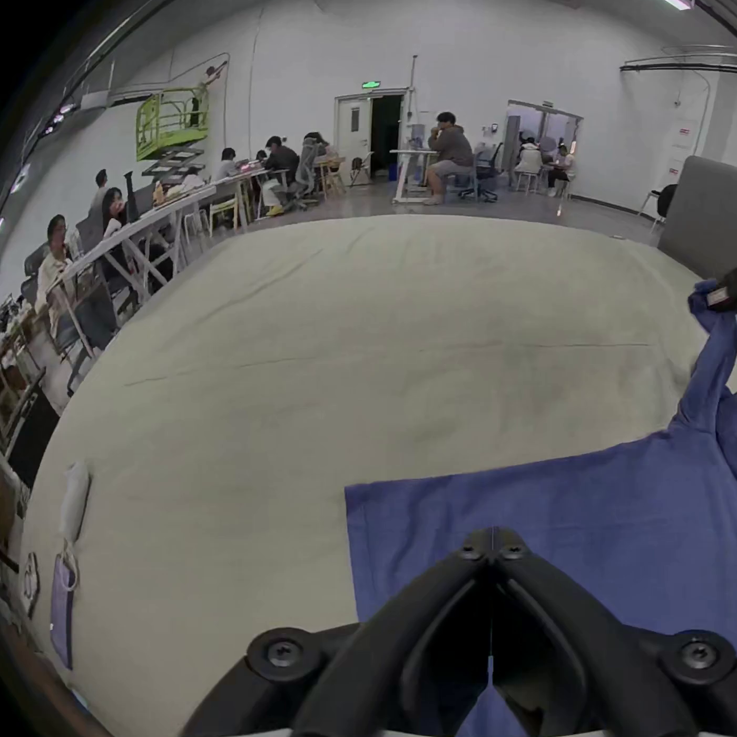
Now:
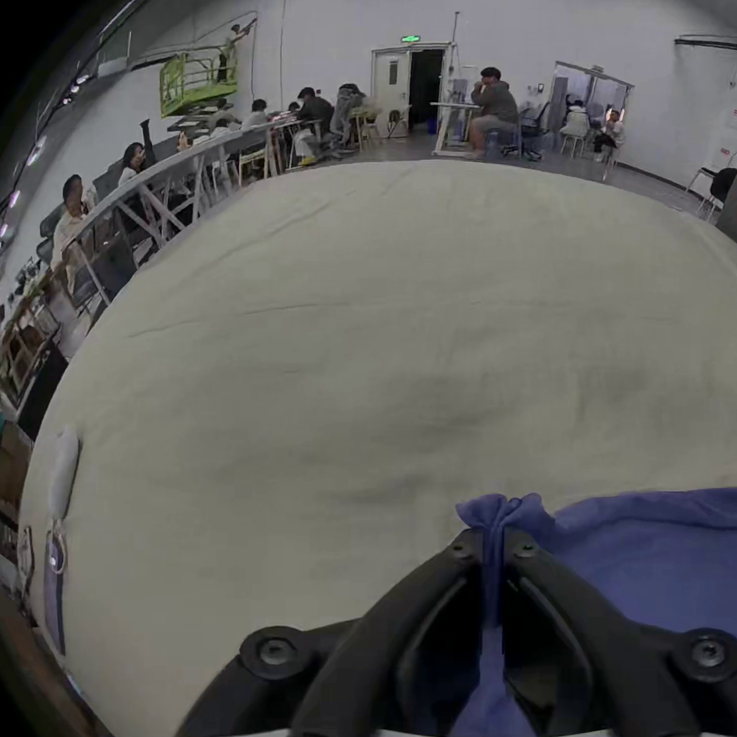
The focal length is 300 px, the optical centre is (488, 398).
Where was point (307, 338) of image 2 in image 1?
[292, 386]
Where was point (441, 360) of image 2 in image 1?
[397, 397]
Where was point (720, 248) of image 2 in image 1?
[659, 270]
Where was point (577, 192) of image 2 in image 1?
[521, 236]
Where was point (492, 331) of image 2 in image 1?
[437, 371]
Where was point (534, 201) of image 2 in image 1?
[479, 251]
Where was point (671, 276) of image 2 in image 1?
[601, 306]
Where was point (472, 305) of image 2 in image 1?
[421, 352]
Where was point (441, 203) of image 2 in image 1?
[397, 261]
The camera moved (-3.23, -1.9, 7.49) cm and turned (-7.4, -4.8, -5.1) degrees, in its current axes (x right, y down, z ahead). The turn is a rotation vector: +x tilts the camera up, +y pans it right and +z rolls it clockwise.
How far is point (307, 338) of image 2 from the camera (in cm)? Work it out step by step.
Match in image 1: (292, 386)
Lens distortion: too large to triangulate
Depth by eye: about 26.2 cm
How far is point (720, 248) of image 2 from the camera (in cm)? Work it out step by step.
Match in image 1: (659, 270)
Lens distortion: too large to triangulate
Depth by eye: about 69.6 cm
